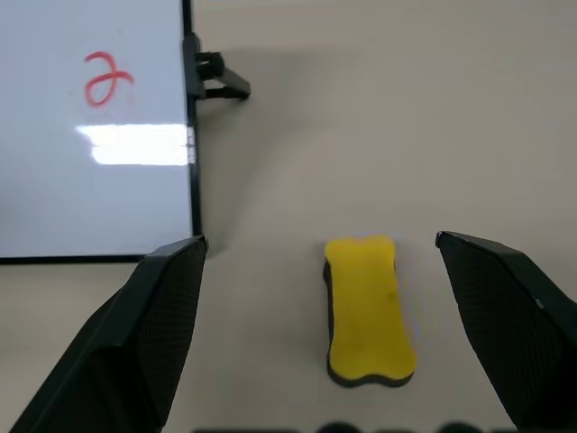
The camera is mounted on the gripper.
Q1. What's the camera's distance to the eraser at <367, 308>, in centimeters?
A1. The eraser at <367, 308> appears at a camera distance of 17.3 centimeters.

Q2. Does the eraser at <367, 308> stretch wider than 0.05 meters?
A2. no

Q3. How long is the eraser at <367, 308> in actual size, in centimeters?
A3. The estimate for the length of the eraser at <367, 308> is 7.2 centimeters.

